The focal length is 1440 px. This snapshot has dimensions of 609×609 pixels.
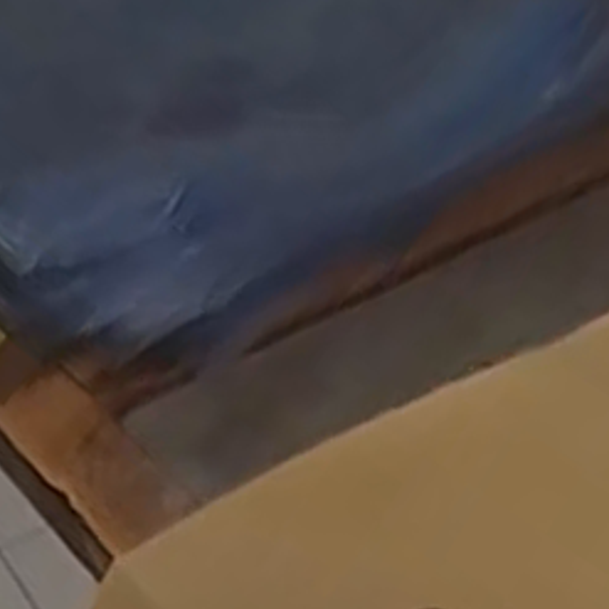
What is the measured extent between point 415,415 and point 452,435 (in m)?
0.015

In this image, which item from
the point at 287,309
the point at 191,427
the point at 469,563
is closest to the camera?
the point at 469,563

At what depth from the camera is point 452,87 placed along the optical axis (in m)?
0.581

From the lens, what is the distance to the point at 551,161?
62.3 cm

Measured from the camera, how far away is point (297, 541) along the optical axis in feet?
1.490

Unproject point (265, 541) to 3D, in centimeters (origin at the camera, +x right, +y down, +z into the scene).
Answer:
(-1.3, 7.5, 45.5)

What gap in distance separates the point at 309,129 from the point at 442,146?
52 millimetres

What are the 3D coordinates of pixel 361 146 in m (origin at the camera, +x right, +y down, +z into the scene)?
(0.021, -0.059, 0.551)

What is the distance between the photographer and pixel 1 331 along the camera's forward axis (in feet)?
1.855

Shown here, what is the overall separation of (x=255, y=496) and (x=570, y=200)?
224 millimetres

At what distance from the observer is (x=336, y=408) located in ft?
1.671

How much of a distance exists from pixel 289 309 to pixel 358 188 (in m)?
0.053

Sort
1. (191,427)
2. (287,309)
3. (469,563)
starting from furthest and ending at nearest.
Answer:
(287,309) → (191,427) → (469,563)

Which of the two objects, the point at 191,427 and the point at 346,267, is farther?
the point at 346,267

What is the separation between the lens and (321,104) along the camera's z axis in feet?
1.896

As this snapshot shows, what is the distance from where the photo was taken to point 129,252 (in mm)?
508

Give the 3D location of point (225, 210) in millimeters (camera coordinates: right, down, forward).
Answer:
(-28, -33, 520)

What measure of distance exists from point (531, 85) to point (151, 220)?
16.8cm

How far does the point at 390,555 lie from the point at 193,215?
0.143 meters

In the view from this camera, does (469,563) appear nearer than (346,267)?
Yes

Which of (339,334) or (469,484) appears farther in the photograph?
(339,334)

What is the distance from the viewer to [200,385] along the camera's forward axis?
527mm

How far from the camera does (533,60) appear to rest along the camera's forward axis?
584 mm
